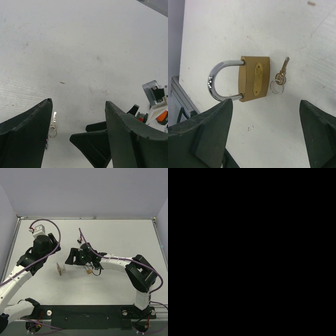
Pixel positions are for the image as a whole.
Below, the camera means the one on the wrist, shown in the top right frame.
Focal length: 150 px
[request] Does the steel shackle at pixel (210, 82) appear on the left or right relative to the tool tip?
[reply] left
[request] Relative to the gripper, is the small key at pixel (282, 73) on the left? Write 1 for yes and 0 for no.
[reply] 0
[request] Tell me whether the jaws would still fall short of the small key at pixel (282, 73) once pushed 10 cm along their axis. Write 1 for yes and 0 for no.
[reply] 0
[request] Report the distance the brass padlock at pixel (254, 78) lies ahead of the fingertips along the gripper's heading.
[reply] 0.068 m
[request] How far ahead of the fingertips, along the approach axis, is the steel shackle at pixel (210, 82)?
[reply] 0.036 m
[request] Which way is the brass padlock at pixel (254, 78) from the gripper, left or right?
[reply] left
